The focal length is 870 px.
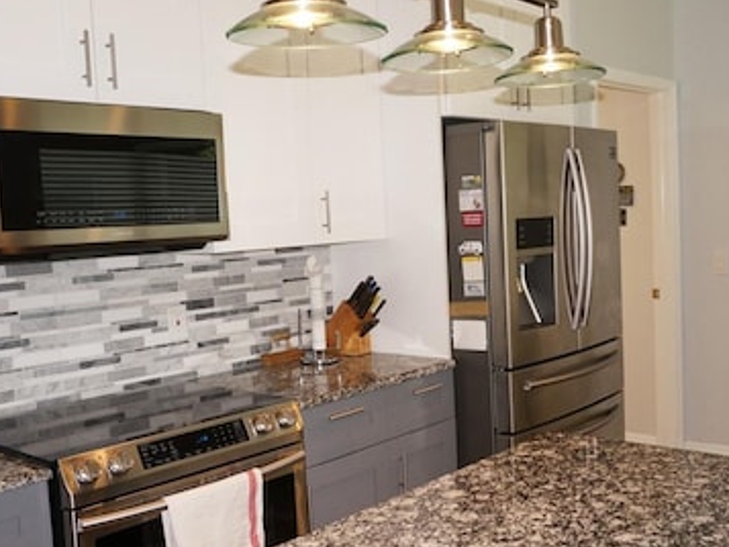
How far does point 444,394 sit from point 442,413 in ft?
0.22

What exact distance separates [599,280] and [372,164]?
1.08 m

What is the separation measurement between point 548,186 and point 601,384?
35.5 inches

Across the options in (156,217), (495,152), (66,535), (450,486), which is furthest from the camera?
(495,152)

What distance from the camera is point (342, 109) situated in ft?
10.7

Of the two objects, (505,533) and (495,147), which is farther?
(495,147)

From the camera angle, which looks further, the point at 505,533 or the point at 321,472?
the point at 321,472

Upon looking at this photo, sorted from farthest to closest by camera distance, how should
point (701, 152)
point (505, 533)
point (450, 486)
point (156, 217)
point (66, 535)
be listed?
point (701, 152), point (156, 217), point (66, 535), point (450, 486), point (505, 533)

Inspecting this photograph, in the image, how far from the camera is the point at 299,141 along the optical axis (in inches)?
123

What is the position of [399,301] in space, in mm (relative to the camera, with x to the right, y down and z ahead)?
(140, 109, 3416)

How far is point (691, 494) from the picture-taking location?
1.57 metres

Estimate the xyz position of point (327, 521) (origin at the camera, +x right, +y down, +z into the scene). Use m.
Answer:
(-0.11, 0.78, 2.73)

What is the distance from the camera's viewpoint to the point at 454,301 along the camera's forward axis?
3.25 metres

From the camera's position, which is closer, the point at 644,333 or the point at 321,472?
the point at 321,472

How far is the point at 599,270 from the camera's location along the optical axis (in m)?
3.58

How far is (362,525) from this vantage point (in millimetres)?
1549

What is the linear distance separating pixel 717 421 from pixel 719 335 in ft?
1.57

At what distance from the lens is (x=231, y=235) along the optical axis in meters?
2.90

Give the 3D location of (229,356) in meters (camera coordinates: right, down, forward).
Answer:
(-0.50, 0.31, 3.27)

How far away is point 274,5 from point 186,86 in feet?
4.63

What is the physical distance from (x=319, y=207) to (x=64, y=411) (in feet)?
3.63

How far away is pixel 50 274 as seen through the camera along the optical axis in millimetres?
2756

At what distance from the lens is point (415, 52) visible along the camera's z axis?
5.45 ft
